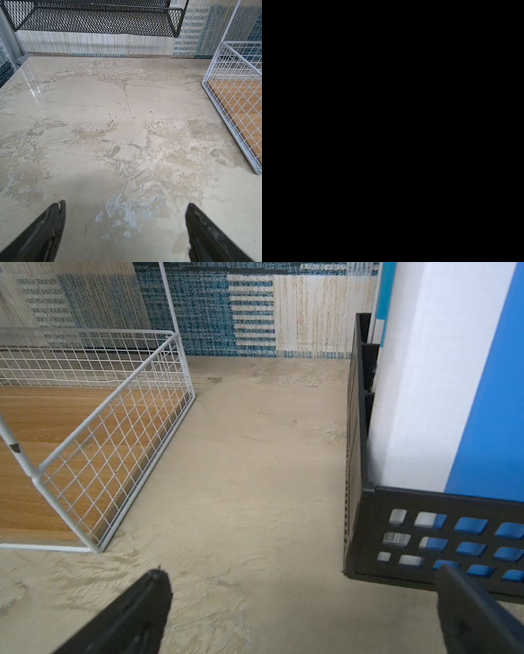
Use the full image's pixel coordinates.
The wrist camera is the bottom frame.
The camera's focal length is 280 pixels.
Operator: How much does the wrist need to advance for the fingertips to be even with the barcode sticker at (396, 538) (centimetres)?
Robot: The barcode sticker at (396, 538): 6.2 cm.
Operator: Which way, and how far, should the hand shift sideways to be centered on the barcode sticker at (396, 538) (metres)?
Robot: 0.057 m right to line up with the barcode sticker at (396, 538).
